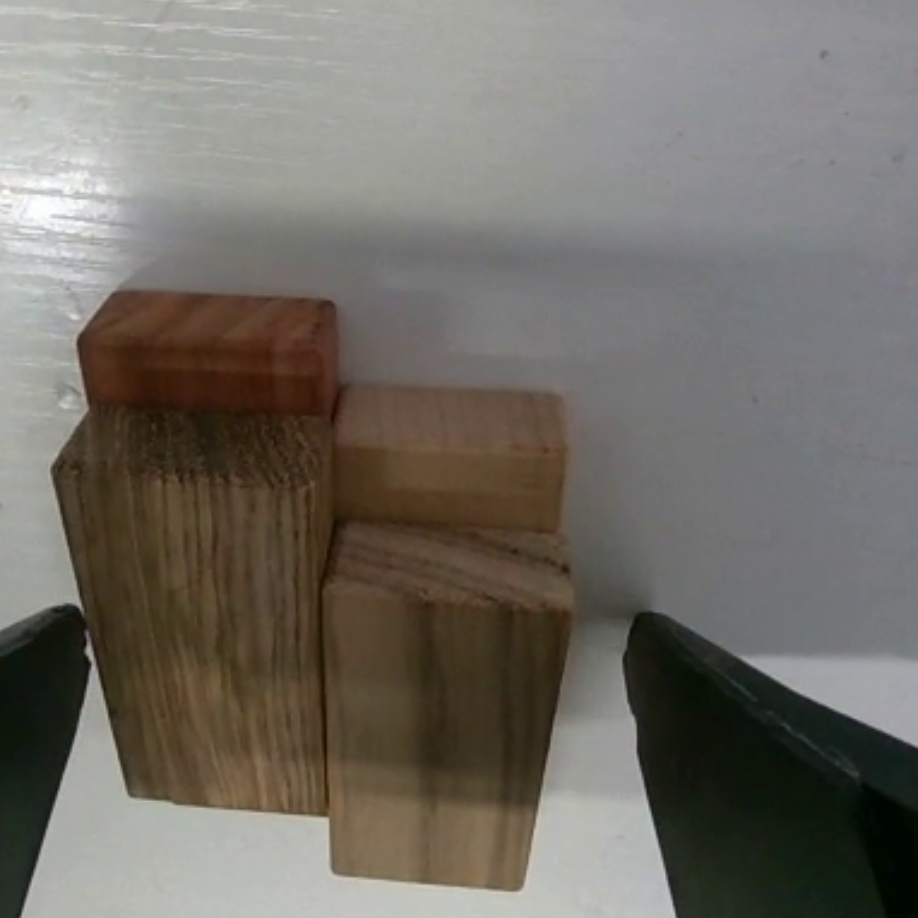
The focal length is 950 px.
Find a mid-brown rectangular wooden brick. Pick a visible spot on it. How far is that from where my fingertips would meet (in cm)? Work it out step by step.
Where the fingertips would meet: at (352, 634), depth ≈ 14.9 cm
Mid-brown rectangular wooden brick: at (193, 510), depth ≈ 10.8 cm
Ahead = object depth − fingertip depth = 10.8 − 14.9 = -4.1 cm
Right of the fingertips ≈ -1.7 cm
Down from the fingertips ≈ -1.9 cm
Distance = √(ahead² + right² + down²) = √((-4.1)² + (-1.7)² + (-1.9)²) = 4.8 cm
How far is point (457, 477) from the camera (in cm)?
11.8
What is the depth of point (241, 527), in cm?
10.9
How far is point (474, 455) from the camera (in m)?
0.116
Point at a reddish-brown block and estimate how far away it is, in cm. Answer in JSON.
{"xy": [157, 352], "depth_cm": 11.3}
